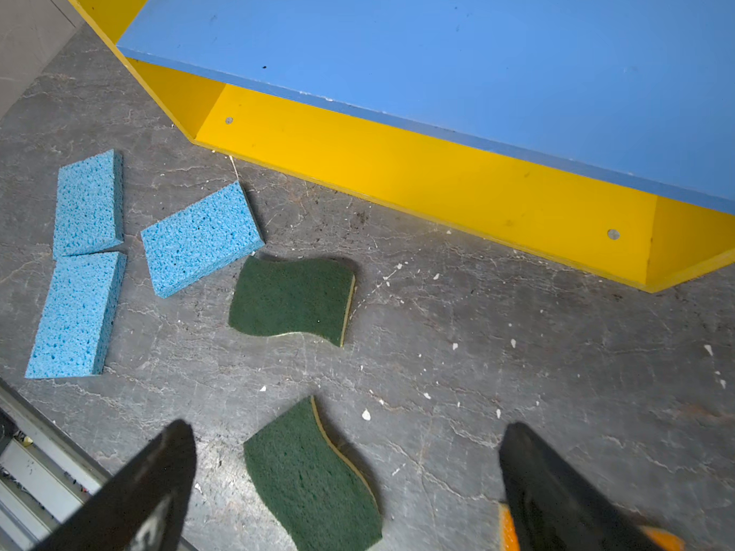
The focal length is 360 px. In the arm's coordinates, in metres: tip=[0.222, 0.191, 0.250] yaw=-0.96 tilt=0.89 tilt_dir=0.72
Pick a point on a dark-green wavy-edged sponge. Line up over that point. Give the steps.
Dark-green wavy-edged sponge: at (313, 489)
Going straight down, the gripper lands at: (391, 416)
Error right in the picture: about -0.062 m
Error up in the picture: about -0.049 m
Picture right, in the arm's axes = (cos(yaw), sin(yaw)) = (cos(-0.96), sin(-0.96)) = (0.574, -0.819)
Picture up, in the arm's axes = (-sin(yaw), cos(yaw)) = (0.819, 0.574)
Move = error right * picture right + error up * picture up = -0.062 * (0.574, -0.819) + (-0.049) * (0.819, 0.574) = (-0.076, 0.023) m
Target = tip + move = (0.222, 0.191) + (-0.076, 0.023) = (0.146, 0.214) m
Length of the move = sqrt((-0.076)^2 + 0.023^2) = 0.079 m
Already lined up (within 0.02 m)? 0.079 >= 0.02, so no
